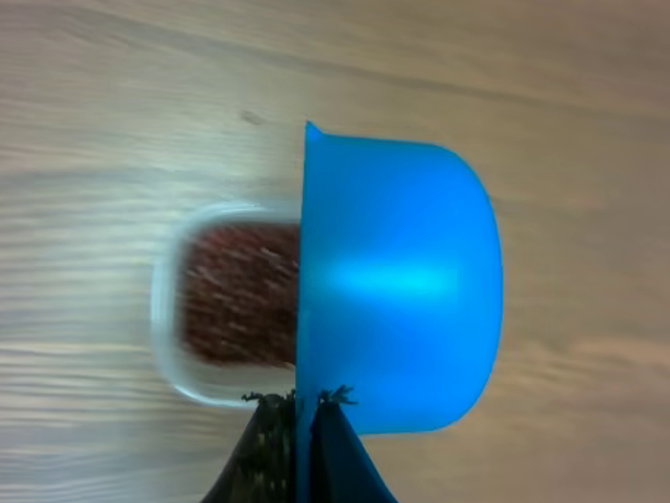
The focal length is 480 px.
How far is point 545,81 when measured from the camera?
40.1 cm

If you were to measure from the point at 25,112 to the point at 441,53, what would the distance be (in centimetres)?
29.8

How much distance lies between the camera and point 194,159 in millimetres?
320

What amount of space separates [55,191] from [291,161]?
0.157 m

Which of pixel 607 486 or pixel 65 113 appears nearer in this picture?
pixel 65 113

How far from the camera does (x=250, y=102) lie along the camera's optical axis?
1.083 ft

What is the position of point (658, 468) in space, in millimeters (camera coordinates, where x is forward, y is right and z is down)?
(446, 293, 197)

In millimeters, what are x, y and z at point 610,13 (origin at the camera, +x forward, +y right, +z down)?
(419, 238, -206)

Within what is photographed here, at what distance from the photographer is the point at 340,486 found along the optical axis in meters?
0.060

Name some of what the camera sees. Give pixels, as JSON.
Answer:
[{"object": "blue scoop", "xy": [397, 284]}]

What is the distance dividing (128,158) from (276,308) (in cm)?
14.0

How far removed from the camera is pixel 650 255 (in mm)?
438

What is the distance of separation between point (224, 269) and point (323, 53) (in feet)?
0.574

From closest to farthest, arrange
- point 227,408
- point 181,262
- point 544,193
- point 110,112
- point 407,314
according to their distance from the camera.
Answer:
point 407,314
point 181,262
point 110,112
point 227,408
point 544,193

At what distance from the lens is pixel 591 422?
0.423 meters

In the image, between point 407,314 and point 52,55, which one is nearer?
point 407,314

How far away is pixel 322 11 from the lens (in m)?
0.344

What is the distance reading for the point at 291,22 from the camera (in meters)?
0.337
